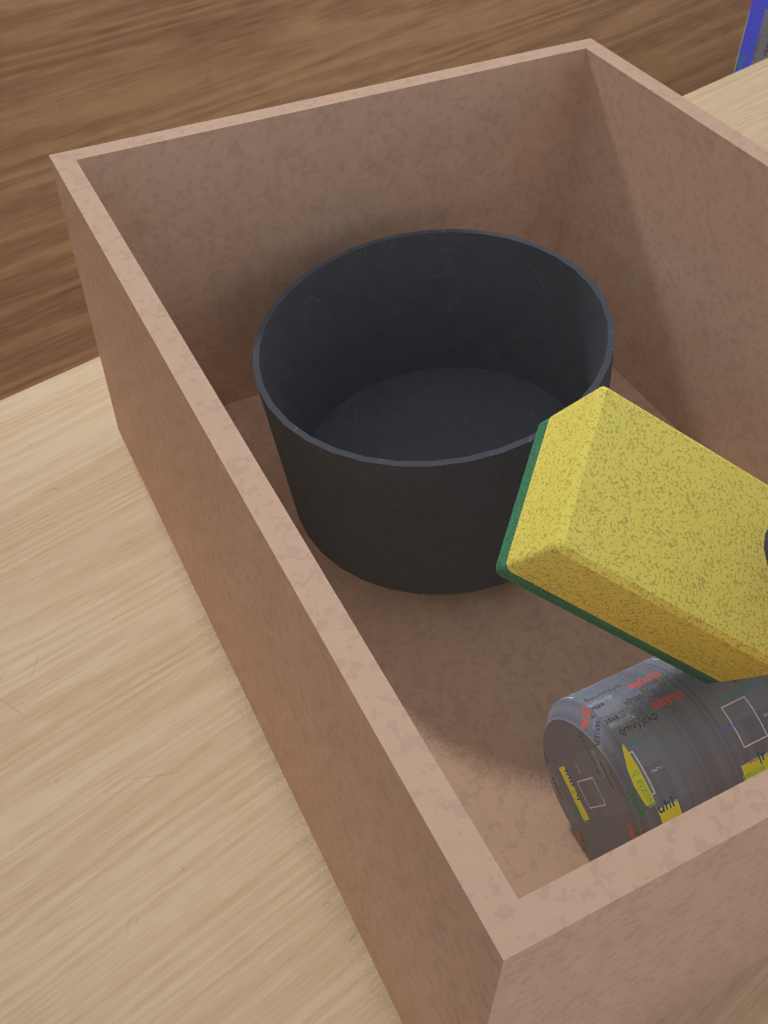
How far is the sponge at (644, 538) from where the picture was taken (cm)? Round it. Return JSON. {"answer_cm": 33}
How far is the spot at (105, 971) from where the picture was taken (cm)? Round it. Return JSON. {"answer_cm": 38}
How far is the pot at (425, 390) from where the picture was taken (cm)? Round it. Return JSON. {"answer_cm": 58}
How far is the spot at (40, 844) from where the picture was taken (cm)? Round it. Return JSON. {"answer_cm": 41}
